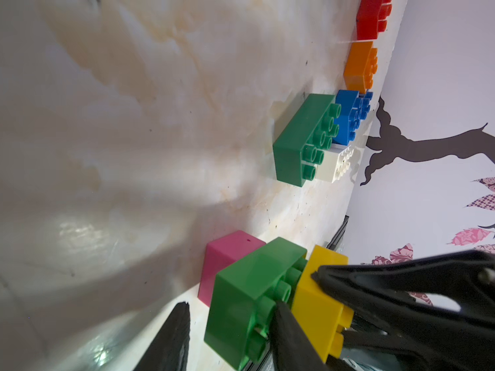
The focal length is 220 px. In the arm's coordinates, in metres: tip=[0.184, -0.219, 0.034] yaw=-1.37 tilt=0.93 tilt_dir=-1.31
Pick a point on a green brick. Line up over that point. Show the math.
Green brick: at (308, 135)
Going straight down, the gripper lands at: (227, 315)
Gap right in the picture ≈ 0.087 m
Gap up in the picture ≈ 0.058 m
Picture right, in the arm's axes = (cos(yaw), sin(yaw)) = (cos(-1.37), sin(-1.37)) = (0.199, -0.980)
Picture up, in the arm's axes = (-sin(yaw), cos(yaw)) = (0.980, 0.199)
Move = gap right * picture right + gap up * picture up = 0.087 * (0.199, -0.980) + 0.058 * (0.980, 0.199) = (0.074, -0.074) m
Target = tip + move = (0.184, -0.219) + (0.074, -0.074) = (0.258, -0.293) m
Length of the move = sqrt(0.074^2 + (-0.074)^2) = 0.105 m
Lined up already (within 0.02 m)? 0.105 >= 0.02, so no
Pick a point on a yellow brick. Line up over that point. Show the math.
Yellow brick: at (323, 317)
Going straight down, the gripper lands at: (227, 315)
Gap right in the picture ≈ 0.021 m
Gap up in the picture ≈ 0.003 m
Picture right, in the arm's axes = (cos(yaw), sin(yaw)) = (cos(-1.37), sin(-1.37)) = (0.199, -0.980)
Picture up, in the arm's axes = (-sin(yaw), cos(yaw)) = (0.980, 0.199)
Move = gap right * picture right + gap up * picture up = 0.021 * (0.199, -0.980) + 0.003 * (0.980, 0.199) = (0.007, -0.020) m
Target = tip + move = (0.184, -0.219) + (0.007, -0.020) = (0.191, -0.239) m
Length of the move = sqrt(0.007^2 + (-0.020)^2) = 0.021 m
Lined up already (within 0.02 m)? 0.021 >= 0.02, so no
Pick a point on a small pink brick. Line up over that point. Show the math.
Small pink brick: at (232, 246)
Going straight down, the gripper lands at: (227, 315)
Gap right in the picture ≈ 0.022 m
Gap up in the picture ≈ 0.015 m
Picture right, in the arm's axes = (cos(yaw), sin(yaw)) = (cos(-1.37), sin(-1.37)) = (0.199, -0.980)
Picture up, in the arm's axes = (-sin(yaw), cos(yaw)) = (0.980, 0.199)
Move = gap right * picture right + gap up * picture up = 0.022 * (0.199, -0.980) + 0.015 * (0.980, 0.199) = (0.019, -0.019) m
Target = tip + move = (0.184, -0.219) + (0.019, -0.019) = (0.203, -0.238) m
Length of the move = sqrt(0.019^2 + (-0.019)^2) = 0.027 m
Lined up already (within 0.02 m)? 0.027 >= 0.02, so no
